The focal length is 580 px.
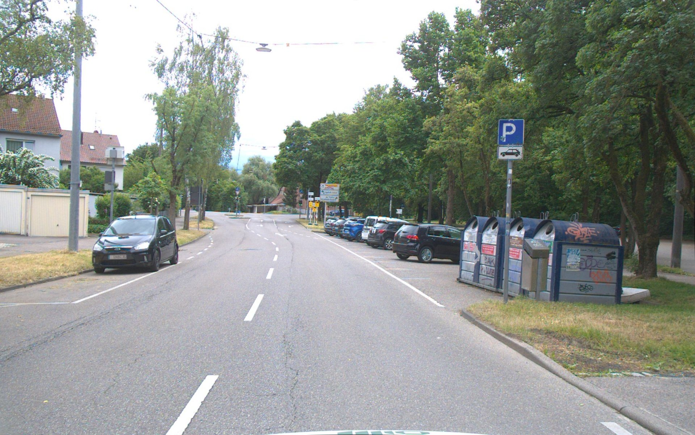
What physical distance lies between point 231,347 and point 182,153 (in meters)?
32.3

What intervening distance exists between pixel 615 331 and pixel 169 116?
33.2 meters

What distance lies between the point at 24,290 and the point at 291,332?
833cm

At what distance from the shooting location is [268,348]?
22.8ft

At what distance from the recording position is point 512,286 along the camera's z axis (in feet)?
42.1

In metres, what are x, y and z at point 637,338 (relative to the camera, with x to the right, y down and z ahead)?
(3.39, 1.41, 6.95)

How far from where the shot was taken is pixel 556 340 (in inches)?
280

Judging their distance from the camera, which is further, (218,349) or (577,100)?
(577,100)

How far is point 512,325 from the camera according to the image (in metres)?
7.84

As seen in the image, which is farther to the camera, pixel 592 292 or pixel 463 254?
pixel 463 254

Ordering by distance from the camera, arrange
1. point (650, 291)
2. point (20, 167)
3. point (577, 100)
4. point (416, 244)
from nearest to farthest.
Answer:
point (650, 291)
point (577, 100)
point (416, 244)
point (20, 167)

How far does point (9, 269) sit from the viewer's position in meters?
14.7

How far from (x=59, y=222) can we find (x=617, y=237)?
29.2 m

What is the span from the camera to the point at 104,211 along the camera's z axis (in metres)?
39.0

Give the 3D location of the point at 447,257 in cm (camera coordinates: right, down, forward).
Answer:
(361, 159, 2249)

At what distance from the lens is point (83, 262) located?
1832 cm

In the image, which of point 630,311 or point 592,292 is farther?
point 592,292

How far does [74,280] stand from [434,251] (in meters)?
12.5

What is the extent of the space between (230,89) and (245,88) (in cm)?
117

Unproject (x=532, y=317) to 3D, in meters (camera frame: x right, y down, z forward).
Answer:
(2.54, 1.39, 8.28)

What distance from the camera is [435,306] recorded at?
34.4 ft

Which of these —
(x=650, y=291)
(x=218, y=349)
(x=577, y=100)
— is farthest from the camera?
(x=577, y=100)

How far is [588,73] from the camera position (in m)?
12.5
